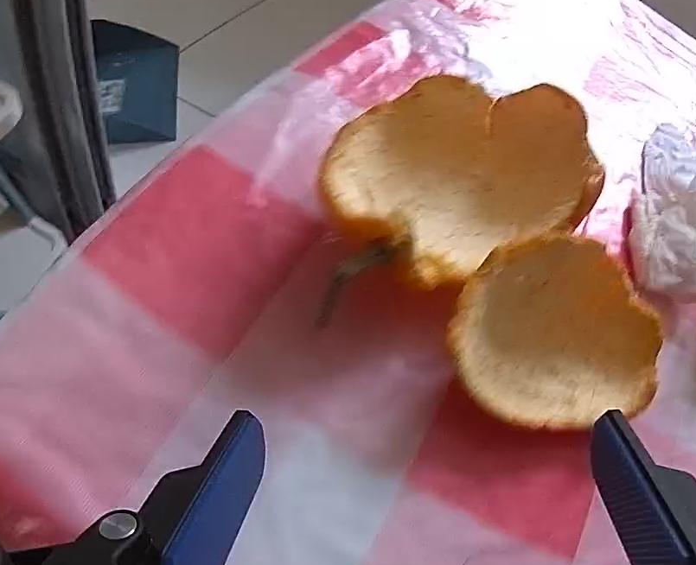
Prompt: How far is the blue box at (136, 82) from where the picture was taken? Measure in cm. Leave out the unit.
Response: 78.3

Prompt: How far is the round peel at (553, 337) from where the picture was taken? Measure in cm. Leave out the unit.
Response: 14.4

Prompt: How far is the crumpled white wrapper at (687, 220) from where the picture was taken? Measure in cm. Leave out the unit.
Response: 18.8

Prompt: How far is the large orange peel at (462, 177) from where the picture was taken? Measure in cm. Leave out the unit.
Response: 17.7

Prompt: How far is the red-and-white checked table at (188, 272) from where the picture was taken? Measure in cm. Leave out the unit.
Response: 14.6

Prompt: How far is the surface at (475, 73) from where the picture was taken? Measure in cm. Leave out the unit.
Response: 23.3

